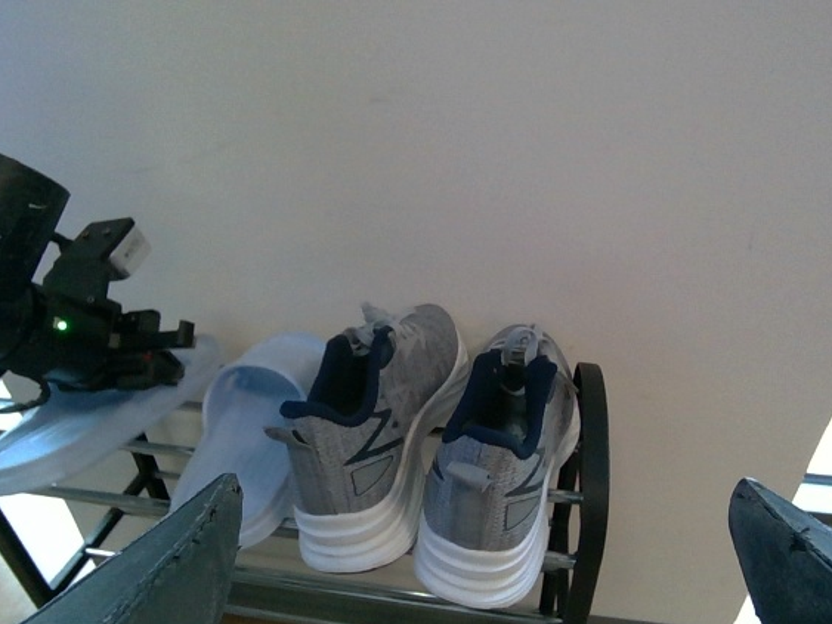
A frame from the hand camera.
The off-center distance of the sneaker @ column 485, row 491 from the gripper centerline is two centimetres right.
Moving straight along its axis, the tool tip reaches the level of the sneaker @ column 485, row 491 after seventeen centimetres.
